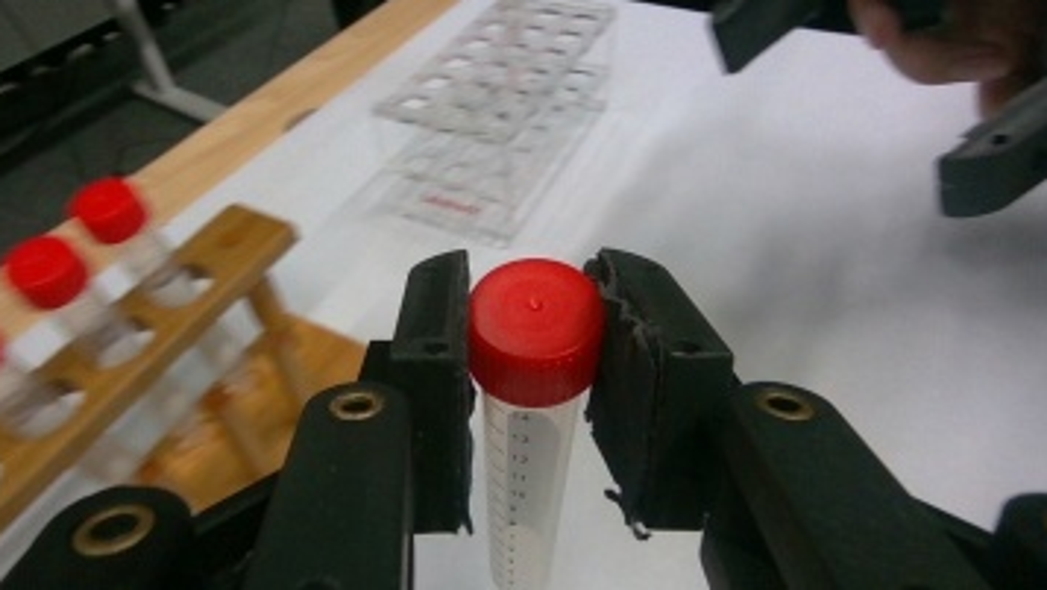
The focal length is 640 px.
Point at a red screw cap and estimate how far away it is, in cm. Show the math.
Pixel: (45, 271)
Opposite edges: (20, 243), (74, 297)
Size in pixels = √((74 - 20)² + (297 - 243)²) = 76 px
Real size ≈ 2.2 cm
Depth = focal length × real size / size in pixels = 640 × 2.2 / 76 = 18.5 cm
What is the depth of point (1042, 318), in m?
0.294
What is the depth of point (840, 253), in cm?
33.5
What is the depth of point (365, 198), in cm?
40.3
